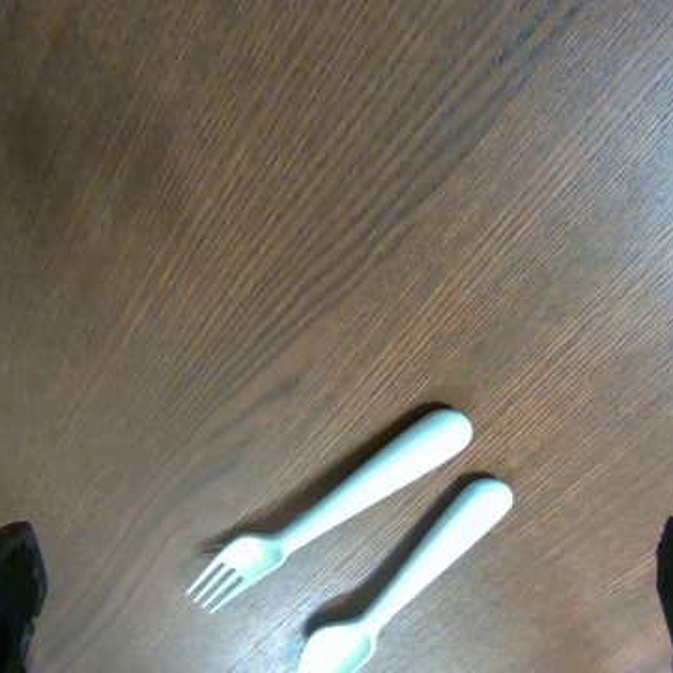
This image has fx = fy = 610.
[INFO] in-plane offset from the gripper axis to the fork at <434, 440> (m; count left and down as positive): [-0.04, +0.07]
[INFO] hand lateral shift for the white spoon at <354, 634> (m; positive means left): -0.01
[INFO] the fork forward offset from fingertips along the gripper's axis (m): 0.13
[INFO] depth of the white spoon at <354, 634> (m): 0.30
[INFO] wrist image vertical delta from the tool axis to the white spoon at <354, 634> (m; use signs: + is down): +0.19
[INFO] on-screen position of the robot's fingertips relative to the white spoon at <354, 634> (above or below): above
